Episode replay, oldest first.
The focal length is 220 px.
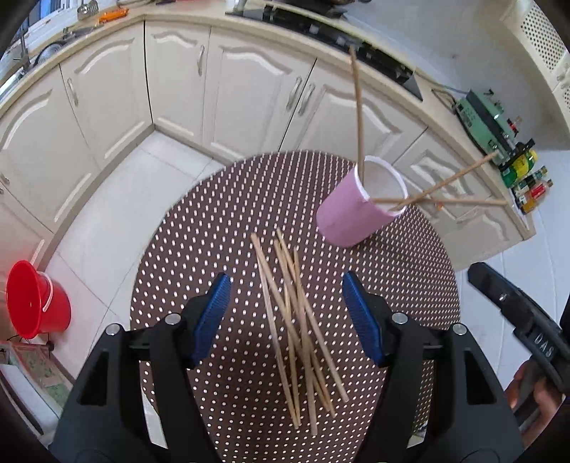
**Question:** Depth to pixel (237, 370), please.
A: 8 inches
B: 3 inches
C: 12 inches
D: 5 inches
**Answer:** A: 8 inches

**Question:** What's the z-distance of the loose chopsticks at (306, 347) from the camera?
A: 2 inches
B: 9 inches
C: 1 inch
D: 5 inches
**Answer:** B: 9 inches

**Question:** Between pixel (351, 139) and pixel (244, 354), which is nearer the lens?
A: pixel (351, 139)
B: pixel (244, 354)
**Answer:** B: pixel (244, 354)

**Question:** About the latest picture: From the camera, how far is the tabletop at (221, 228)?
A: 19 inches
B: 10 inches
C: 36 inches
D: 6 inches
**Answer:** B: 10 inches

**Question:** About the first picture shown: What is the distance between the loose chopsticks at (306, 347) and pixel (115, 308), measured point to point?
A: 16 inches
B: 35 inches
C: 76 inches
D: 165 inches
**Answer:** B: 35 inches

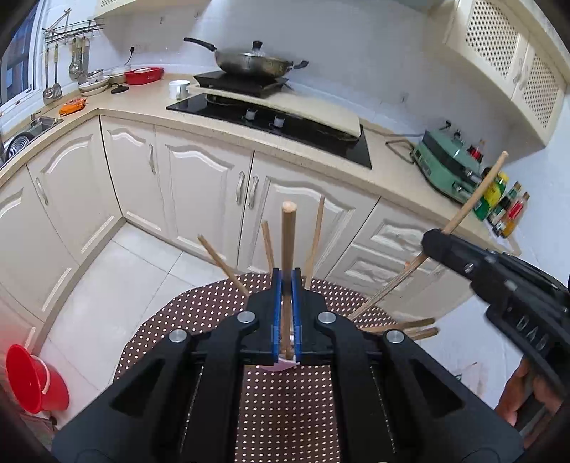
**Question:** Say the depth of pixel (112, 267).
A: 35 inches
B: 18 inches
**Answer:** A: 35 inches

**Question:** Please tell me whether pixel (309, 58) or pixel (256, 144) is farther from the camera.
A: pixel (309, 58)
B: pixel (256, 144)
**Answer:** A: pixel (309, 58)

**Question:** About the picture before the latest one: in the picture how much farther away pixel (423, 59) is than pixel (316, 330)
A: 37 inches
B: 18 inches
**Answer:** B: 18 inches

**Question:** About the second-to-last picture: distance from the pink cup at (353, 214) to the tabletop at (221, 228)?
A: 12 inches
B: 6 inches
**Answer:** B: 6 inches

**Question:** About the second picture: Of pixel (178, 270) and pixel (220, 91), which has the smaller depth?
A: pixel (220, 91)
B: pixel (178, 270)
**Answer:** A: pixel (220, 91)

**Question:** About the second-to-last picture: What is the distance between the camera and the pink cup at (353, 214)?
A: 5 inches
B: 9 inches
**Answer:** B: 9 inches

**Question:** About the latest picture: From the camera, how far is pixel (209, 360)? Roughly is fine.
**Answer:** 2 inches

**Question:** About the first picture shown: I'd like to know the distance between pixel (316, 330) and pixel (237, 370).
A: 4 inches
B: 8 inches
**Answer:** A: 4 inches

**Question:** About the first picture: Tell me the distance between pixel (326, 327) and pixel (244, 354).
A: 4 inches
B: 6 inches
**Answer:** A: 4 inches

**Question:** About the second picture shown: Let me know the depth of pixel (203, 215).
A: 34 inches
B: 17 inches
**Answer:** A: 34 inches

